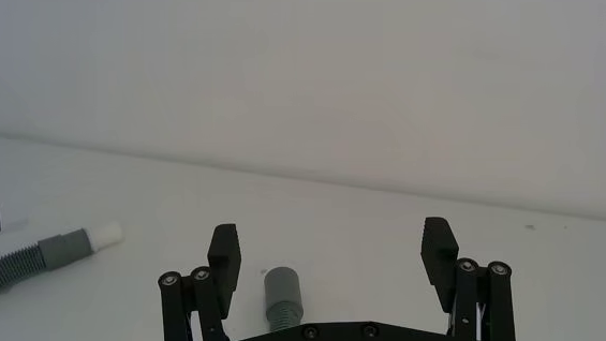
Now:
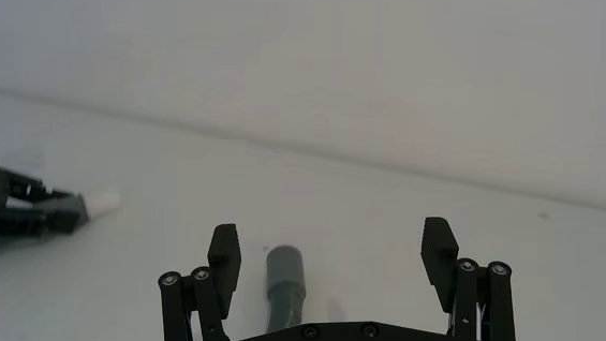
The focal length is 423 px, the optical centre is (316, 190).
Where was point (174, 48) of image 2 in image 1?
[169, 85]
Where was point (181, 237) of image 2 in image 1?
[182, 265]
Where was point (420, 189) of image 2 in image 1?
[412, 207]
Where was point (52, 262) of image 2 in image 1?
[56, 294]
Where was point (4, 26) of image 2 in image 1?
[8, 73]
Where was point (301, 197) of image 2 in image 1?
[297, 221]
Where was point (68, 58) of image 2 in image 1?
[68, 100]
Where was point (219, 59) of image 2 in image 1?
[213, 93]
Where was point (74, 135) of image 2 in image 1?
[76, 173]
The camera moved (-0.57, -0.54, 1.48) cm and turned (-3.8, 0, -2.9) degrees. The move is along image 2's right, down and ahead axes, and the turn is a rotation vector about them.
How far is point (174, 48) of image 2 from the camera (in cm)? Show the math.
Same point in image 1: (169, 85)
Lens distortion: small
Without the rotation = (169, 85) rotated by (3.8, 0, 2.9) degrees = (172, 47)
Disparity in x = 172 - 174 = -2 px, too small to triangulate
Estimated depth ≈ 47.2 cm
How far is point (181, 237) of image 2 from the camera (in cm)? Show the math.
Same point in image 1: (182, 265)
Lens distortion: small
Without the rotation = (182, 265) rotated by (3.8, 0, 2.9) degrees = (180, 230)
Disparity in y = 230 - 237 = -7 px, too small to triangulate
Estimated depth ≈ 38.1 cm
